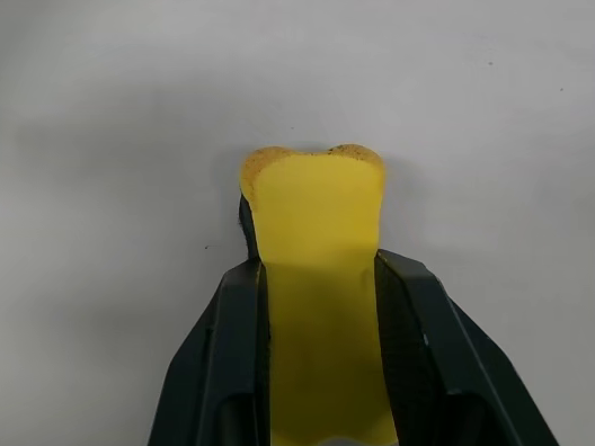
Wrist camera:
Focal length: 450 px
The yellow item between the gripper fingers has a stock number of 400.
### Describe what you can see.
A flat yellow item with a rounded, two-lobed, brownish-orange top edge is between two black gripper fingers. Behind it is a plain pale grey surface with a few tiny dark specks.

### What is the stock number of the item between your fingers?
It's 400.

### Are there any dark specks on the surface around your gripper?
Yes, a few tiny ones.

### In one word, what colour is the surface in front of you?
Grey

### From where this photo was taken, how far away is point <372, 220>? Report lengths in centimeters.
10.1 cm or so.

